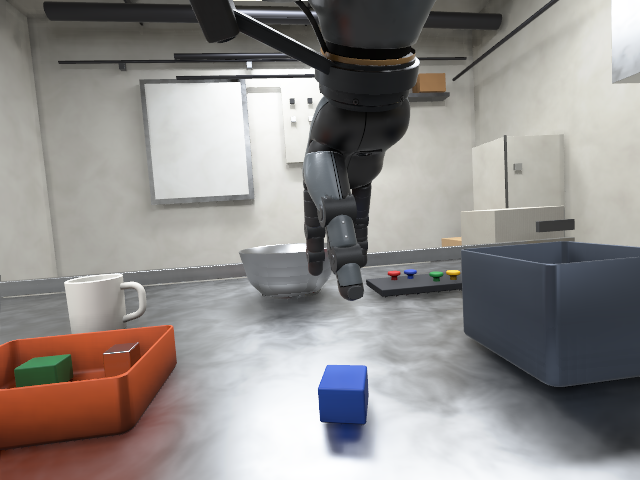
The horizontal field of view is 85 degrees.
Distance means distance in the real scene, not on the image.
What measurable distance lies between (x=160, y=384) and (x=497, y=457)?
307mm

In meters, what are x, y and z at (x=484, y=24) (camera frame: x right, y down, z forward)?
(1.555, -2.037, 3.271)

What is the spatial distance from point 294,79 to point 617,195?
2.919m

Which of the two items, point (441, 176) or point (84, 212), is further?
point (441, 176)

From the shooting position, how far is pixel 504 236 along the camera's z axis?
172.9cm

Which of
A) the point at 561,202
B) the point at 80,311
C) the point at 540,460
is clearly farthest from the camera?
the point at 561,202

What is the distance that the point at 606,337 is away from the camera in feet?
0.994

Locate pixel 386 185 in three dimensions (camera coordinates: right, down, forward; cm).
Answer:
(72.4, -59.3, 376.8)

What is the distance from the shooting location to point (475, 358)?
0.384 metres

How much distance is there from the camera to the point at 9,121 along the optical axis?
2929 millimetres

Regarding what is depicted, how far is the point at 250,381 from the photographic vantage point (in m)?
0.364

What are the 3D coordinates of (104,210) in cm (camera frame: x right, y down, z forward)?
(-213.5, -29.2, 342.8)

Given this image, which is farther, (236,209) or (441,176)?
(441,176)

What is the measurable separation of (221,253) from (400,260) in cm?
283.1

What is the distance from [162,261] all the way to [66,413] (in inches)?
139.50

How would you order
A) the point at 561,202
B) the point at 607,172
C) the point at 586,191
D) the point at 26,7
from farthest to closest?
the point at 26,7 → the point at 561,202 → the point at 586,191 → the point at 607,172

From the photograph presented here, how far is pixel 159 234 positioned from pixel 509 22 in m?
3.914

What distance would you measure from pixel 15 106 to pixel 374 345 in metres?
3.960

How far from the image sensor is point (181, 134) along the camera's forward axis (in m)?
3.380

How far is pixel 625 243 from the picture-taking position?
89.61 inches

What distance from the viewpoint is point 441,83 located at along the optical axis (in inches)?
140.51

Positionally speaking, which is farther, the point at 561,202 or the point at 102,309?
the point at 561,202

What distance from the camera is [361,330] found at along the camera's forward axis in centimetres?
50.0
